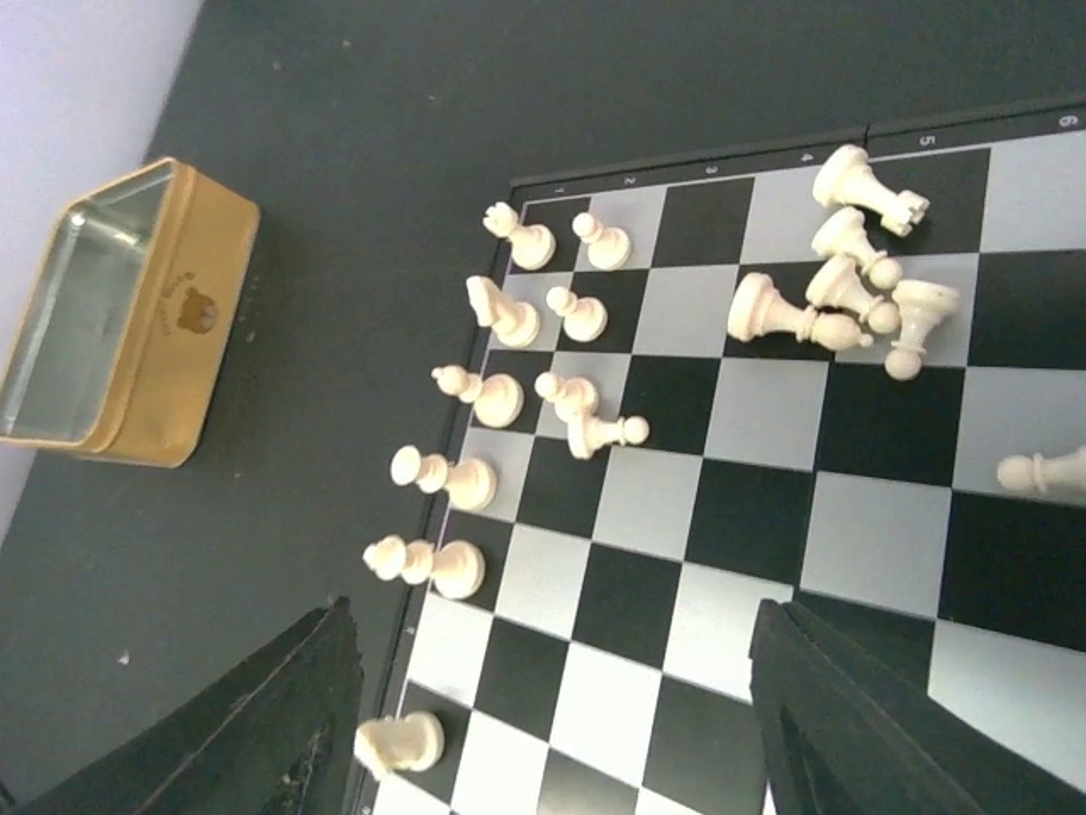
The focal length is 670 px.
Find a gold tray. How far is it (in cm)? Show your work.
Location: (163, 267)
Opposite edges: (86, 457), (171, 160)
Apparent span = sqrt((171 - 86)^2 + (457 - 160)^2) = 309 px
True span: about 19.0 cm
Depth = focal length * true span / apparent span = 670 * 19.0 / 309 = 41.2 cm
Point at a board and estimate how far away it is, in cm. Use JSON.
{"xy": [820, 483], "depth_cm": 17.8}
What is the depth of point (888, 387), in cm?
17.5
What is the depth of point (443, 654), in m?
0.23
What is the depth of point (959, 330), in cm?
16.9
